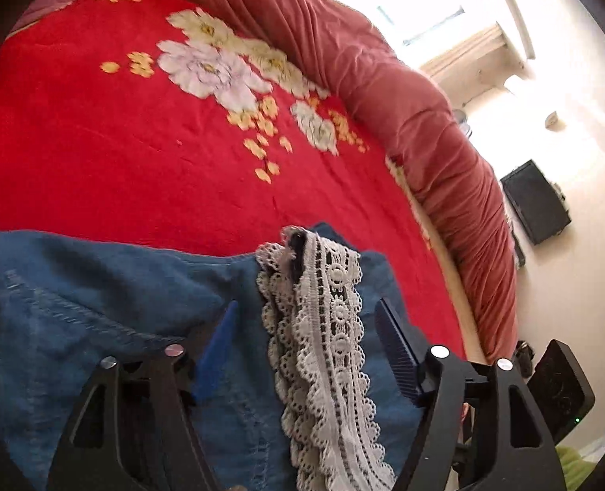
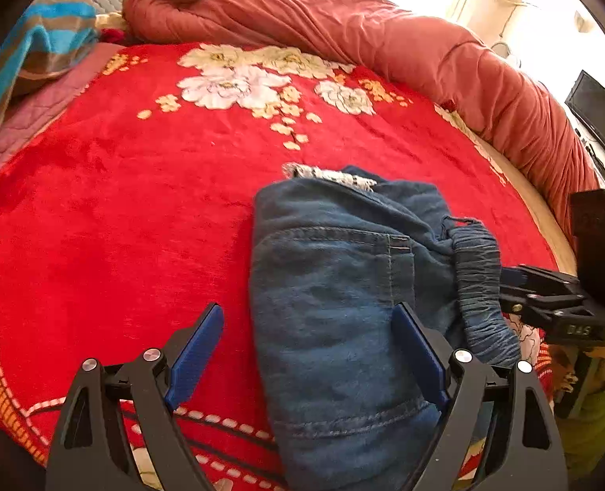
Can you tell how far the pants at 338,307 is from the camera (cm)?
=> 10.7 cm.
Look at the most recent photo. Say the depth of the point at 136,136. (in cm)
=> 18.8 cm.
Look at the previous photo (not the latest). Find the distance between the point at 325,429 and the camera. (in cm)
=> 9.0 cm.
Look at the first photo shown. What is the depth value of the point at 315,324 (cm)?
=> 11.5 cm.
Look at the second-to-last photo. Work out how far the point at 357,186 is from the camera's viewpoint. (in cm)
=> 35.6 cm.
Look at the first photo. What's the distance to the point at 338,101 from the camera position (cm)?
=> 47.4 cm.
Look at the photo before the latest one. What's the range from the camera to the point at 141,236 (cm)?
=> 10.5 cm.
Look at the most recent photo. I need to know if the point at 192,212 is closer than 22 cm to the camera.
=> Yep.
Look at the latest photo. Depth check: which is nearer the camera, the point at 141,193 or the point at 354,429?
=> The point at 354,429.
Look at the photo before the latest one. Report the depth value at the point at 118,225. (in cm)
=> 9.7 cm.
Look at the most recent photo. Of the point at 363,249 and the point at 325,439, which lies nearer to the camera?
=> The point at 325,439.
